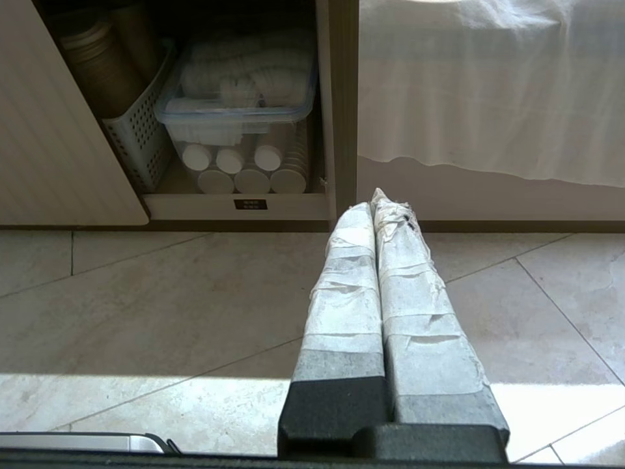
Question: Is it the case that the spot at <402, 96> is closer to the camera than the slotted white basket at <138, 140>? Return a boolean.
Answer: True

Question: Quick one: the spot at <104, 267> or the spot at <146, 399>, which is farther out from the camera?
Answer: Of the spot at <146, 399> and the spot at <104, 267>, the more distant from the viewpoint is the spot at <104, 267>.

Question: Give me the depth of the spot at <220, 152>. A rough figure will do.
Answer: From the viewpoint of this photo, the spot at <220, 152> is 34 in away.

Question: Farther one, the spot at <410, 66> or the spot at <593, 164>?
Answer: Depth comparison of the spot at <410, 66> and the spot at <593, 164>: the farther is the spot at <593, 164>.

Question: Would the spot at <618, 169> be more than 60 in from the camera in this shot? Return a boolean.
Answer: False

Question: how far is it the spot at <593, 164> to the slotted white basket at <138, 140>
A rough figure will do.
Answer: The straight-line distance between the spot at <593, 164> and the slotted white basket at <138, 140> is 35 in.

